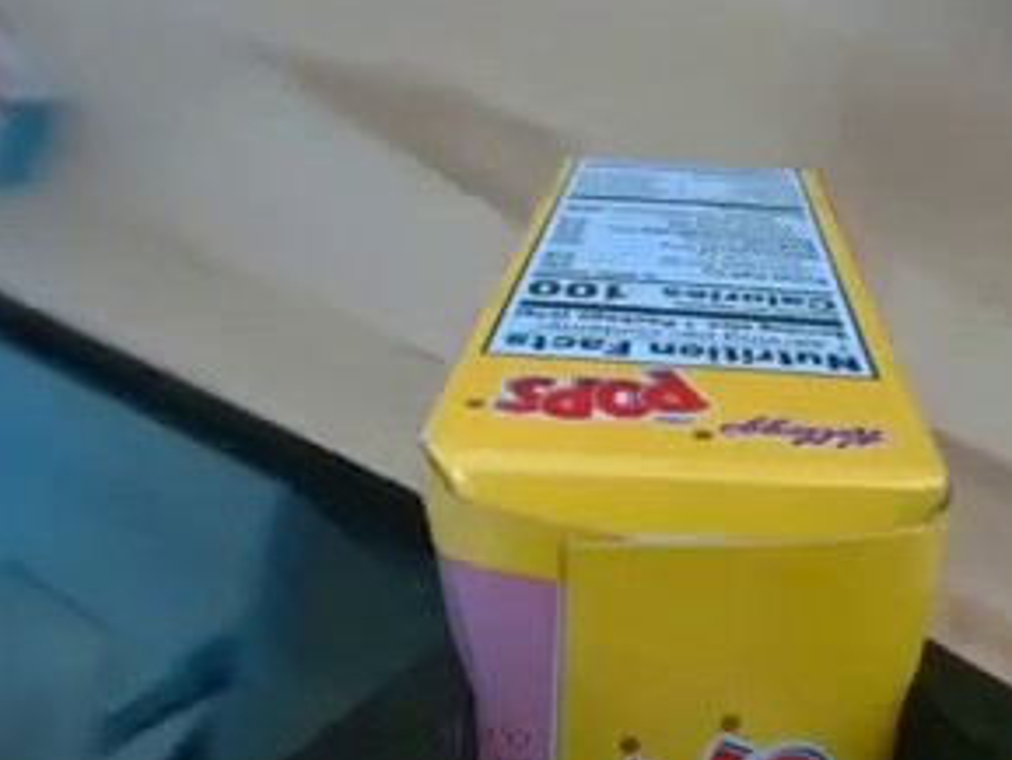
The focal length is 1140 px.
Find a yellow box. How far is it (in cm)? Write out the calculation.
Location: (688, 614)
Edges: (447, 611), (926, 631)
Size in the image = sqrt((926 - 447)^2 + (631 - 611)^2) = 479 px
True size: about 3.8 cm
Distance = focal length * true size / size in the image = 1140 * 3.8 / 479 = 9.0 cm
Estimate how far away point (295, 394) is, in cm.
39.2
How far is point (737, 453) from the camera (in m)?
0.089
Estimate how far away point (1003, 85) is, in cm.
27.1
